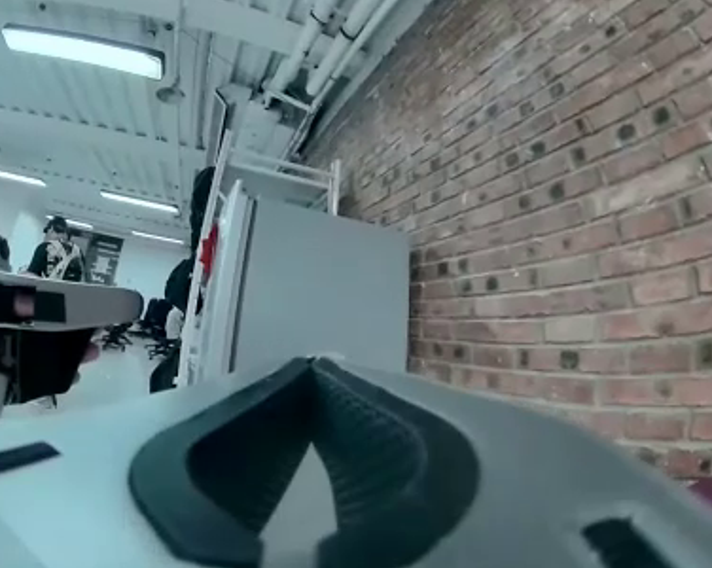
The distance from the camera to point (493,281) comes out to 71.5cm.
The depth of point (135,137) is 230.1cm.
Point (158,21) has a depth from the camera of 106.7cm.
Between point (207,86) and point (228,288), the one closer to the camera is point (228,288).
